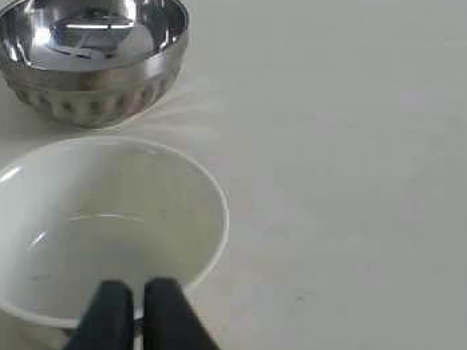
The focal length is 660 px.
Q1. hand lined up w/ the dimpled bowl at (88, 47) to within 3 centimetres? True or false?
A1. False.

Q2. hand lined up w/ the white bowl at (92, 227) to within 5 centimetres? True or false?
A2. False.

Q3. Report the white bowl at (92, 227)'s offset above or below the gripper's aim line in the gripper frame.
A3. 10.1 centimetres down.

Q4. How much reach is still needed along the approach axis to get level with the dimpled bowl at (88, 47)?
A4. 39.1 centimetres.

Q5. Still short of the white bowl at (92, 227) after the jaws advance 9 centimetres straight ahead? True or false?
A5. True.

